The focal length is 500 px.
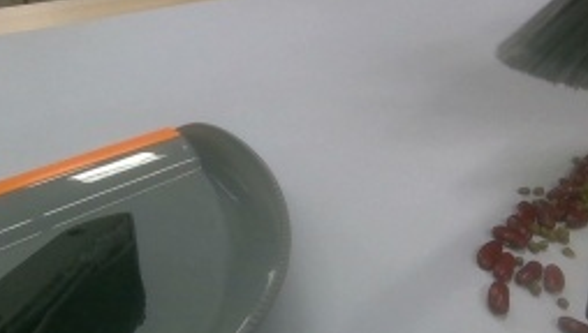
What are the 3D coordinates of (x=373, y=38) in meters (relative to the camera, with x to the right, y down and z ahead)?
(0.062, -0.099, 0.395)

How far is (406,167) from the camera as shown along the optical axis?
264 millimetres

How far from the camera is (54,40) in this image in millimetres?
342

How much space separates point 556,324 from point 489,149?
0.393 feet

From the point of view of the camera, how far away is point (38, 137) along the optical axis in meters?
0.257

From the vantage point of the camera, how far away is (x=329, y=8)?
435mm

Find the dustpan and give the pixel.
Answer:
[114, 211]

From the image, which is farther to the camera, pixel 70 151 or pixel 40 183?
pixel 70 151

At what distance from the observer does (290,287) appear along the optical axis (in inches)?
7.66

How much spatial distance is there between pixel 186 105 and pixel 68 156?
0.073m

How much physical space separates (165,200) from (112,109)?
0.087 m

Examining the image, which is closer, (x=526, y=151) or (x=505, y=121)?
(x=526, y=151)

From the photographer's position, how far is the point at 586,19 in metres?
0.228

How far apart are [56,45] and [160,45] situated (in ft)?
0.213

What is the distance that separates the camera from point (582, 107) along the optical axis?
0.334 metres

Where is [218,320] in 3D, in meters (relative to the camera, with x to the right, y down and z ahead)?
(-0.027, 0.055, 0.178)

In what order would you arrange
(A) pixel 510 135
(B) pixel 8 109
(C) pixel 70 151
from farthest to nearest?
(A) pixel 510 135
(B) pixel 8 109
(C) pixel 70 151

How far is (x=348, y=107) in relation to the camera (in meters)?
0.308
